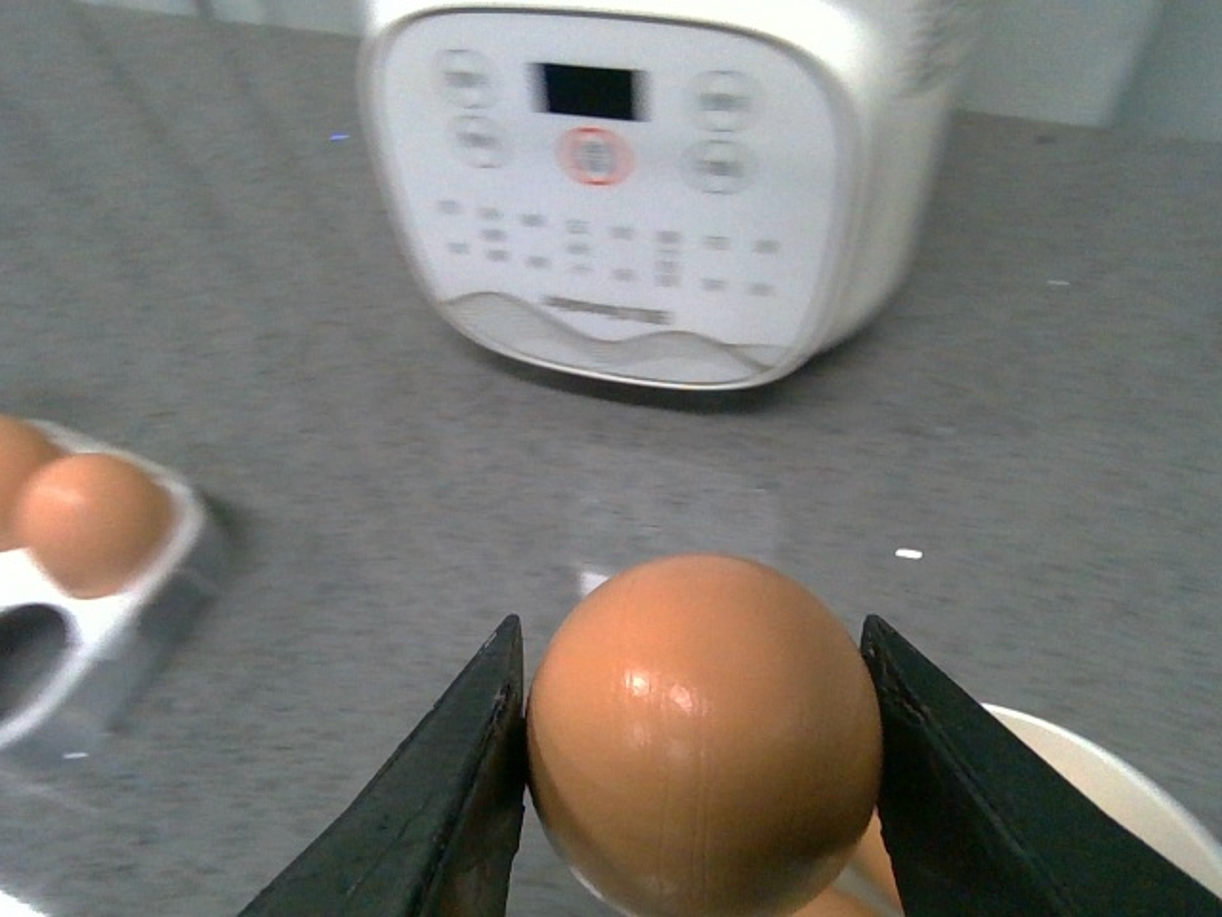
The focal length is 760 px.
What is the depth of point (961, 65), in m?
0.22
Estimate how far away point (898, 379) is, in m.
0.30
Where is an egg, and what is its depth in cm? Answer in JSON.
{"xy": [707, 726], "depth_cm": 7.4}
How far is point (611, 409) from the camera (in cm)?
30.4
